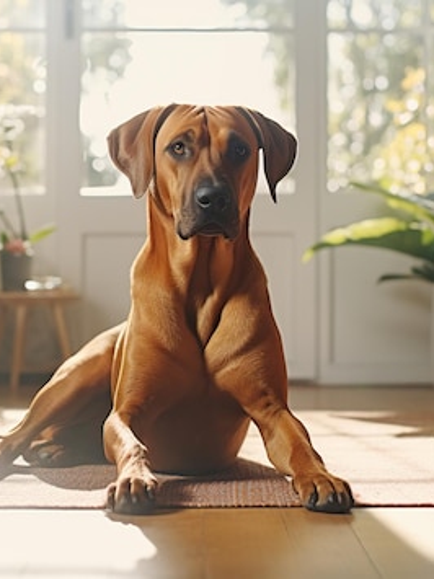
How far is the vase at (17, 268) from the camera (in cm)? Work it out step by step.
Edges: (8, 250), (8, 291)
Actual span ~ 16.1 cm
Apparent span = 291 - 250 = 41 px
Focal length ~ 1010 px
Depth = focal length * actual span / apparent span = 1010 * 16.1 / 41 = 396.6 cm
